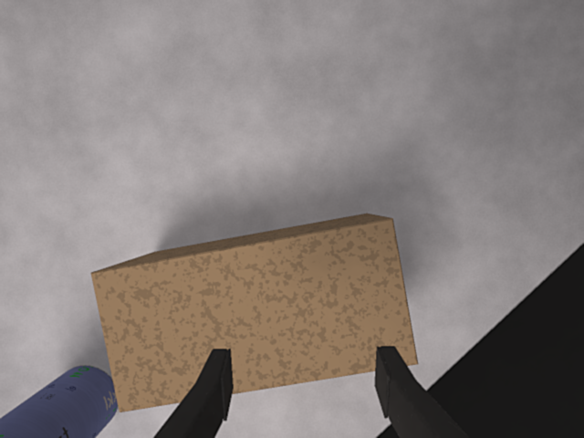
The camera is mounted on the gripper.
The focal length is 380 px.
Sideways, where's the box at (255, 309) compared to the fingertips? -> left by 2.4 centimetres
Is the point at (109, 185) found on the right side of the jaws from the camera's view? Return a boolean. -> false
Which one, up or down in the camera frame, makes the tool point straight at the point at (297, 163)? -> up
